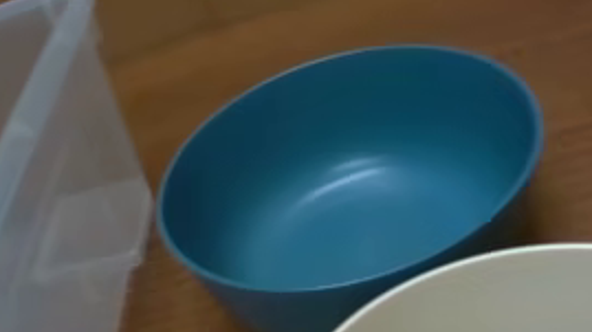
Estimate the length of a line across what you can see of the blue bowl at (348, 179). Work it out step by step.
Actual size: about 16.4 cm
Edge pixels: (188, 266), (527, 89)
Size in the image = sqrt((527 - 188)^2 + (266 - 89)^2) = 382 px
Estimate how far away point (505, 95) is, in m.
0.31
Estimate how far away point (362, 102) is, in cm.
37.6
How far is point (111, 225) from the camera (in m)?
0.38
